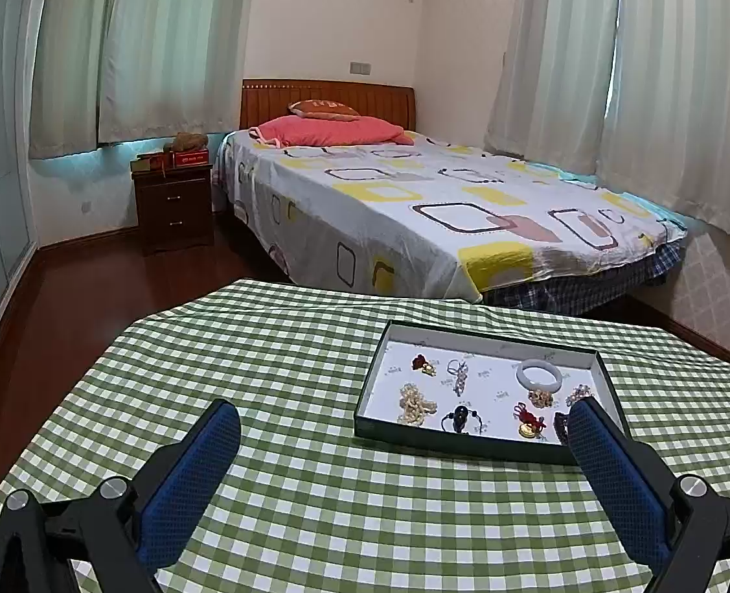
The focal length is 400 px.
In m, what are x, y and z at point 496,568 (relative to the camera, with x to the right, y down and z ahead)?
(0.111, 0.245, 0.283)

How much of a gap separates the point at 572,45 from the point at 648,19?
47.1 cm

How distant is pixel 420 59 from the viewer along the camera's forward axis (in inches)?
106.30

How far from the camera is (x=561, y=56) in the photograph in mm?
1641

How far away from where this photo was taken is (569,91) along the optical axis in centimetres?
166.8

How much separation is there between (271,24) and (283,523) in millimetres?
2721

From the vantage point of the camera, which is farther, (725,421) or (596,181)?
(596,181)

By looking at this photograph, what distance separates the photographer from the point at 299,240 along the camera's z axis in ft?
4.453

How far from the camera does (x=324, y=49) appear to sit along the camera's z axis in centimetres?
239.0

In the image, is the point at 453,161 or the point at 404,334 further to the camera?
the point at 453,161

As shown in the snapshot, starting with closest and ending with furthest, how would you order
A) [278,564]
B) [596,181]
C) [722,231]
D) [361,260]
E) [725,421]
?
[278,564] → [725,421] → [361,260] → [722,231] → [596,181]

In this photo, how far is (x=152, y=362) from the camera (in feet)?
1.695

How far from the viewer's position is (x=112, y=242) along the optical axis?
7.131 ft

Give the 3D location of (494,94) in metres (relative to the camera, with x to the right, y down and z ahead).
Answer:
(0.797, -1.289, 2.209)

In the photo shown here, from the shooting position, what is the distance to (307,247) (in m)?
1.296

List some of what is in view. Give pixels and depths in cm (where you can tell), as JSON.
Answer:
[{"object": "pearl string", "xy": [415, 402]}, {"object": "table", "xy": [339, 521], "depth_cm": 33.3}, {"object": "pale jade bangle", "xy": [537, 374]}, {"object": "bed", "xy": [438, 223], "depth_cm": 91.5}, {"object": "shallow dark tray", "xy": [469, 449], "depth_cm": 40.0}, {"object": "nightstand", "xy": [171, 200], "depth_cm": 198.0}]

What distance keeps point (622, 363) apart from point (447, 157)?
1.647 metres

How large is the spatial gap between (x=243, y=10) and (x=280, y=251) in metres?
1.591
